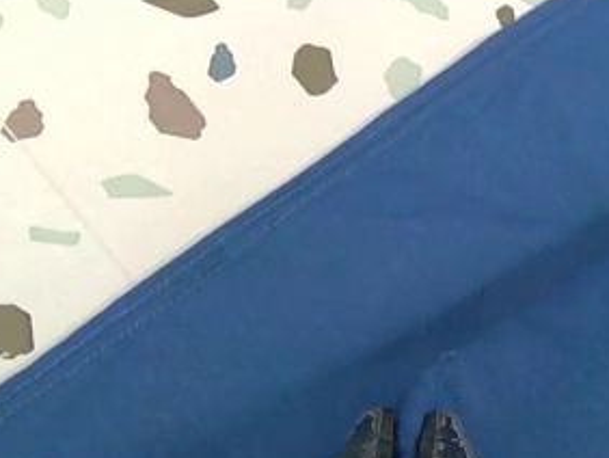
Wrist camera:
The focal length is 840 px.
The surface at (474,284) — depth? Approx. 20.6 centimetres.
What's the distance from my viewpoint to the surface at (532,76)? Approx. 23.7 centimetres.
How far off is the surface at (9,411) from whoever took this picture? Approx. 18.2 centimetres.
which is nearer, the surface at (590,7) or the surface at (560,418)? The surface at (560,418).
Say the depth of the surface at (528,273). Approx. 21.0 centimetres.
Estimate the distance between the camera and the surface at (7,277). Approx. 19.8 centimetres.
